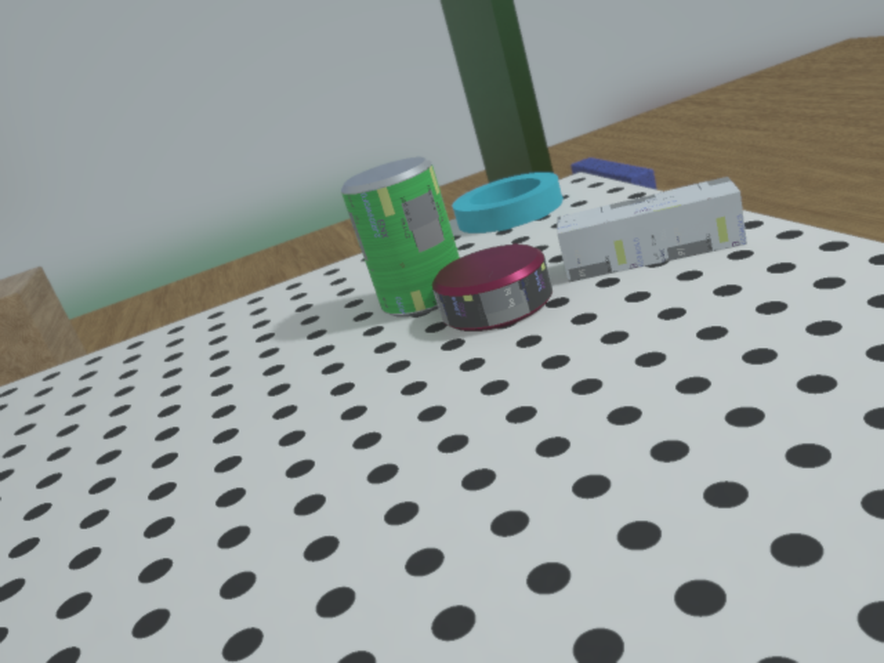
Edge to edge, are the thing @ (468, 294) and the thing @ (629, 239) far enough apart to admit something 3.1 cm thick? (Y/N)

N

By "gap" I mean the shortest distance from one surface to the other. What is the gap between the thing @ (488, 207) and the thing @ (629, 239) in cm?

14.4

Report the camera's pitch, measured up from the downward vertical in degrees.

68

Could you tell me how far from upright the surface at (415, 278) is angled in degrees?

0

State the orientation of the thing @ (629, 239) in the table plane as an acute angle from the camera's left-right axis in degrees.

8

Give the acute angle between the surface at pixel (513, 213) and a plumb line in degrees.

0

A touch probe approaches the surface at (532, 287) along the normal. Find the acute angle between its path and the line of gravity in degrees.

90

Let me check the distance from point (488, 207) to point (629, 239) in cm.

21.8

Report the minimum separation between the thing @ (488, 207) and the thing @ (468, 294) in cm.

15.2

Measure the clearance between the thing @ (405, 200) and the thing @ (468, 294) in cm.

0.5

